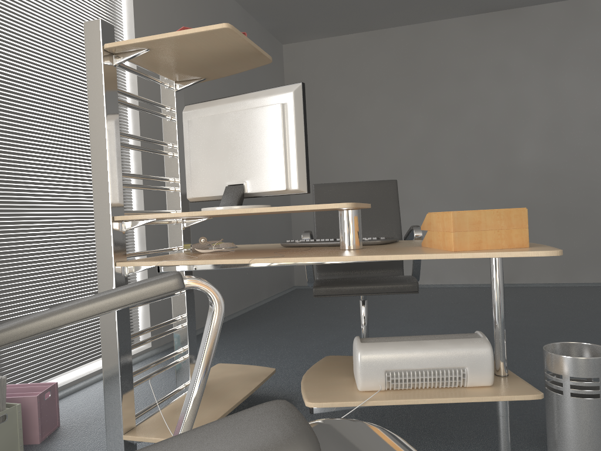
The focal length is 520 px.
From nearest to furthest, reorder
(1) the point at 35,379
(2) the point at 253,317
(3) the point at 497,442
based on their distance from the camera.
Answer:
1. (3) the point at 497,442
2. (1) the point at 35,379
3. (2) the point at 253,317

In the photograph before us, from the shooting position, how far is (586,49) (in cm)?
540

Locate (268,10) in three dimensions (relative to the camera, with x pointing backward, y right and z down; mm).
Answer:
(-5309, -326, -2194)

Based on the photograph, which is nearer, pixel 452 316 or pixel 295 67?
pixel 452 316

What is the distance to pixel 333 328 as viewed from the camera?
3977 millimetres

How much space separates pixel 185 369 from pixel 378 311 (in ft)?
8.62

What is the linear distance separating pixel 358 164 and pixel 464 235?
15.4 ft

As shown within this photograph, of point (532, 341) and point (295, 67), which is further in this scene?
point (295, 67)

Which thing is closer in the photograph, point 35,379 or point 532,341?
point 35,379

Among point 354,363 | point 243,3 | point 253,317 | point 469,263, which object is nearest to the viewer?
point 354,363

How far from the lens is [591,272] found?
544 cm

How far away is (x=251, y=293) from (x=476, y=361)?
362cm

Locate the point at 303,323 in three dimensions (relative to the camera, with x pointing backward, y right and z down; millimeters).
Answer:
(-4210, 26, 795)

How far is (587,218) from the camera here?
5440mm

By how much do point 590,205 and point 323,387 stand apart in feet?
15.7

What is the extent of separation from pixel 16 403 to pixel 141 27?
2.52 meters

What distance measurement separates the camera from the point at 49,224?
8.99ft

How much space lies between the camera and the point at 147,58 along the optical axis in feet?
6.20

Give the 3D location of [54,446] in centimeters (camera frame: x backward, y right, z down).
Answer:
(-205, -97, 87)

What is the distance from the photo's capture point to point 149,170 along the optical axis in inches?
139

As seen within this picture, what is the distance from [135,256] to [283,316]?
276 cm

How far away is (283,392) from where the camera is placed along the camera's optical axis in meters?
2.56

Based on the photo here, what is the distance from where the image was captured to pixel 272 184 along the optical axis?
1.77 meters
